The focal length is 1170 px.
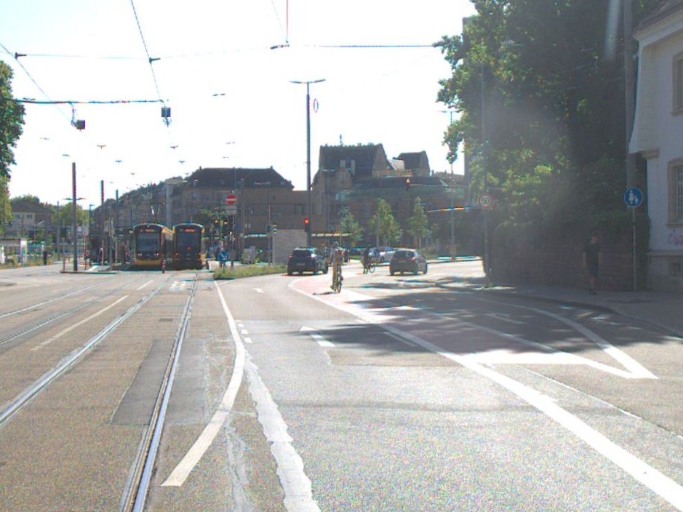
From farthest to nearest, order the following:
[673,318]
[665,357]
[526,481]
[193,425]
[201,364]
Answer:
[673,318] → [665,357] → [201,364] → [193,425] → [526,481]

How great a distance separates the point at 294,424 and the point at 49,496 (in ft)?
10.7

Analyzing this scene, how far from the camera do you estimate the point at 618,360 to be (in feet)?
55.4

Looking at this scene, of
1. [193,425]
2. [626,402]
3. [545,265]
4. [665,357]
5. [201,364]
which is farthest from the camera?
[545,265]

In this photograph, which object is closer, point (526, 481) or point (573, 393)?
point (526, 481)

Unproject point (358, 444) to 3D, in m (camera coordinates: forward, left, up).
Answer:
(9.35, -0.13, -1.42)

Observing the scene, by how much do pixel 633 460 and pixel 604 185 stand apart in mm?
34989

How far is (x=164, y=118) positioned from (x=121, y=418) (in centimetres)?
2754

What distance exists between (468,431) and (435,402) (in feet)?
5.88

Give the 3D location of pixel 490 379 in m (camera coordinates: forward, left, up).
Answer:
(14.26, -1.80, -1.42)

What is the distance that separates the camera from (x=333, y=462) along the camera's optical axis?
334 inches

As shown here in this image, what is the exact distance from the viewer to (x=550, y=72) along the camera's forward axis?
49197 millimetres

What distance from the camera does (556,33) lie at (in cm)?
4868

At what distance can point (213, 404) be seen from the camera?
11507mm

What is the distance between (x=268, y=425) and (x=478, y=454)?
205cm

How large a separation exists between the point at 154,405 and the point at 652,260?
1148 inches

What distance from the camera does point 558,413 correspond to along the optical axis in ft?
37.7

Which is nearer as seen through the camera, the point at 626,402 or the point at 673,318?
the point at 626,402

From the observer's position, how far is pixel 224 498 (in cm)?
720

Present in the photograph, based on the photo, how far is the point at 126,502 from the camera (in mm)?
7127

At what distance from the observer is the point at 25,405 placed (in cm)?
1172

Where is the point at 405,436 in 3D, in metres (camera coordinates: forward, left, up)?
(9.78, -0.53, -1.43)

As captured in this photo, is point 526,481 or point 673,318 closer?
point 526,481
